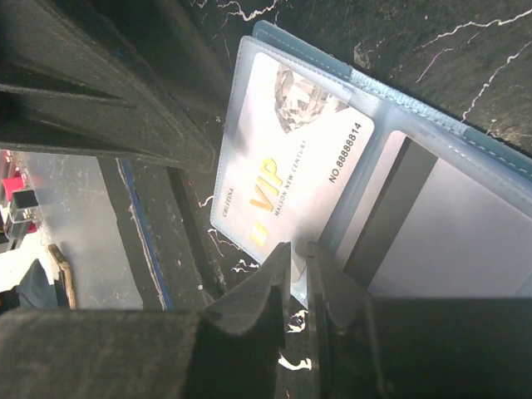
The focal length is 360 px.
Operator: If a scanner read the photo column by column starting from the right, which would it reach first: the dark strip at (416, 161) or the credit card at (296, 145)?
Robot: the dark strip
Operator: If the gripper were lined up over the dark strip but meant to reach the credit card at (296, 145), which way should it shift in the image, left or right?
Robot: left
